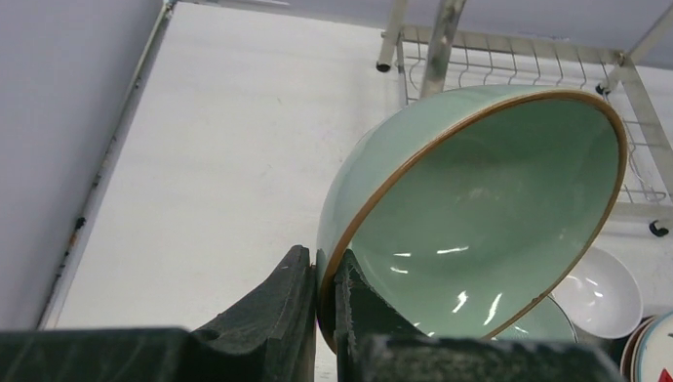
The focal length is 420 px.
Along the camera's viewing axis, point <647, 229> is 22.8 in out.
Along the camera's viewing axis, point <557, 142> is 6.0 in out.
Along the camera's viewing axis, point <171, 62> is 25.3 in out.
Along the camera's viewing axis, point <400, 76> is 26.4 in out.
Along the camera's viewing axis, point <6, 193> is 16.2 in out.
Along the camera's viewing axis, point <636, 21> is 28.6 in out.
